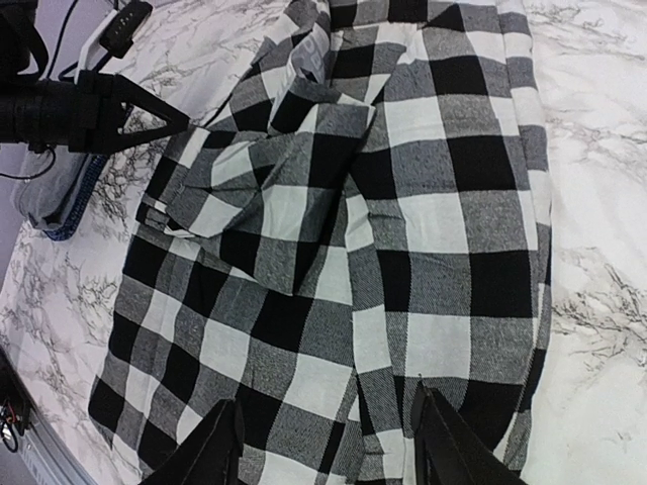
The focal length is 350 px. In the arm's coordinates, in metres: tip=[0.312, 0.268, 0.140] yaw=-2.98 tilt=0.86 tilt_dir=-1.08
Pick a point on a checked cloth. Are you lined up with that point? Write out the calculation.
Checked cloth: at (340, 250)
Spot straight below the gripper: (383, 385)
Offset right in the image ≈ -0.028 m
Offset up in the image ≈ 0.092 m
Image right, in the arm's axes = (cos(yaw), sin(yaw)) = (cos(-2.98), sin(-2.98)) = (-0.987, -0.161)
Image up, in the arm's axes = (-sin(yaw), cos(yaw)) = (0.161, -0.987)
Move = offset right × image right + offset up × image up = -0.028 × (-0.987, -0.161) + 0.092 × (0.161, -0.987) = (0.042, -0.086) m
New position = tip + move = (0.312, 0.268) + (0.042, -0.086) = (0.354, 0.182) m
Distance to move = √(0.042² + (-0.086)²) = 0.096 m
Lined up (within 0.02 m)? 0.096 ≥ 0.02, so no
